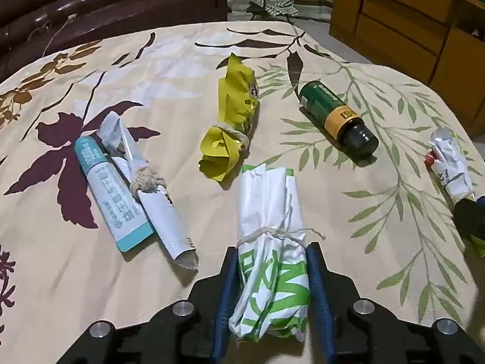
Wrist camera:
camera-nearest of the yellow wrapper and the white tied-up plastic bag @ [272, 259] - The white tied-up plastic bag
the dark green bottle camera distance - 17.7 cm
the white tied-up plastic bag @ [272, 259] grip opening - 2.7 cm
